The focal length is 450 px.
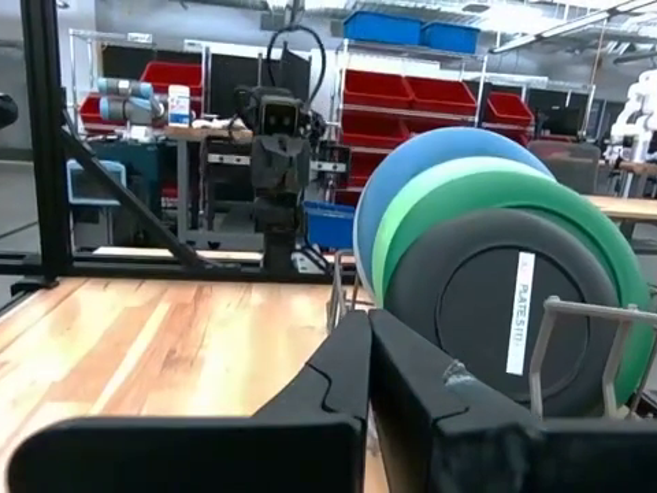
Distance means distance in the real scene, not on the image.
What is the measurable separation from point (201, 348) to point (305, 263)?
0.306 metres

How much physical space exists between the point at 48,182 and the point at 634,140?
10.730ft

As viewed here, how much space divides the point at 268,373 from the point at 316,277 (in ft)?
0.982

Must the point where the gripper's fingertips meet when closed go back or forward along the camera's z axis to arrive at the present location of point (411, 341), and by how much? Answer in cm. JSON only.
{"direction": "back", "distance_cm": 2.5}

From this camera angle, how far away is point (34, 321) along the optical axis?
55.6 centimetres

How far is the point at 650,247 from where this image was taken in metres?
2.964

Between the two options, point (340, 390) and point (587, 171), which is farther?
point (587, 171)

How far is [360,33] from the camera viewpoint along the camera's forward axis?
345.5cm

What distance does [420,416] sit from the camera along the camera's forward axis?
64mm

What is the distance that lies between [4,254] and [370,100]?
10.277ft

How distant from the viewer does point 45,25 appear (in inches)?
25.02

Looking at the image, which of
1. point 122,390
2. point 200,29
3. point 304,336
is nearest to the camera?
point 122,390

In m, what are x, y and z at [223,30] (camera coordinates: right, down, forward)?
(-1.032, -2.121, 4.344)

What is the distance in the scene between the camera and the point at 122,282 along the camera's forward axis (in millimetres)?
705

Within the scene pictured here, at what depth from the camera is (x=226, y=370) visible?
1.585ft

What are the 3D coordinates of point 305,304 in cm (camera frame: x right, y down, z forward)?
(-3.5, 8.9, 67.6)

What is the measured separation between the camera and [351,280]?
778mm

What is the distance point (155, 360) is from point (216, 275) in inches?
10.63

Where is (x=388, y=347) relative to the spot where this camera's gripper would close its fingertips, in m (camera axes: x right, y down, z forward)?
(0.003, -0.001, -0.027)

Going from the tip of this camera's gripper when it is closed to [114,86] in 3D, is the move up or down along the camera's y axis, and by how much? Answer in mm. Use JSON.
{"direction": "up", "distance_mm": 1009}

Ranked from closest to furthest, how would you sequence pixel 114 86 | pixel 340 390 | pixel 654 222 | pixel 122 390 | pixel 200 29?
pixel 340 390 → pixel 122 390 → pixel 654 222 → pixel 114 86 → pixel 200 29

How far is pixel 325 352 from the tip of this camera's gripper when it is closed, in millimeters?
31

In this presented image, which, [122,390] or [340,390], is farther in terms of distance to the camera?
[122,390]

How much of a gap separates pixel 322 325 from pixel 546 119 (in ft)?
13.288

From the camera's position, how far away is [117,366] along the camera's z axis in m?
0.471

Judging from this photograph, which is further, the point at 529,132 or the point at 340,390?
the point at 529,132

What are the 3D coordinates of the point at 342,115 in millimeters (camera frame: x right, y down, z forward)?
(112, -1035, 3532)
